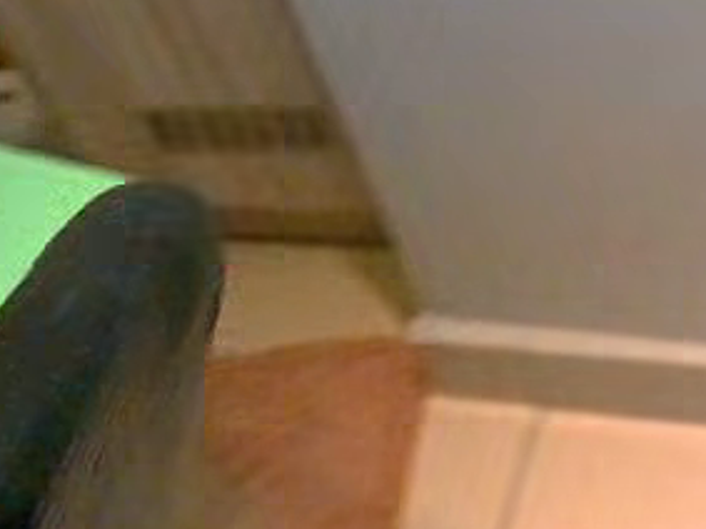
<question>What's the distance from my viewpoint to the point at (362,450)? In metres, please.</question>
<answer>0.934 metres</answer>
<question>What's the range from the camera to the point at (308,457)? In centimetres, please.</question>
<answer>95.1 centimetres</answer>
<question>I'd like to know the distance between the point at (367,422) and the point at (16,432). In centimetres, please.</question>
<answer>89.7 centimetres</answer>
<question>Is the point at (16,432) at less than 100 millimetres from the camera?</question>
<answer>Yes</answer>
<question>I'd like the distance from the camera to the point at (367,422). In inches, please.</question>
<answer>37.4 inches</answer>
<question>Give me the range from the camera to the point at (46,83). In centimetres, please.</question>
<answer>107.1 centimetres</answer>
